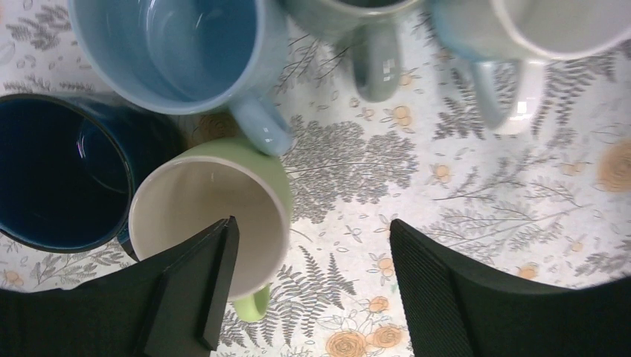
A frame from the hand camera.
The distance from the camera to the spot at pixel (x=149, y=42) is 22 cm.
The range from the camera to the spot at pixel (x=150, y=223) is 16 cm.
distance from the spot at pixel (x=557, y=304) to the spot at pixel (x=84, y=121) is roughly 29 cm
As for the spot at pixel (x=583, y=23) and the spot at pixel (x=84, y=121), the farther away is the spot at pixel (x=84, y=121).
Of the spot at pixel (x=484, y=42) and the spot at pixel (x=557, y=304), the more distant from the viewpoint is the spot at pixel (x=484, y=42).
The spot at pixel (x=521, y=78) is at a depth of 17 cm.
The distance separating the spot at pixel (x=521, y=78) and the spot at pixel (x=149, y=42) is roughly 23 cm.
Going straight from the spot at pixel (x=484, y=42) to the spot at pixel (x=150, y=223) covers 20 cm.
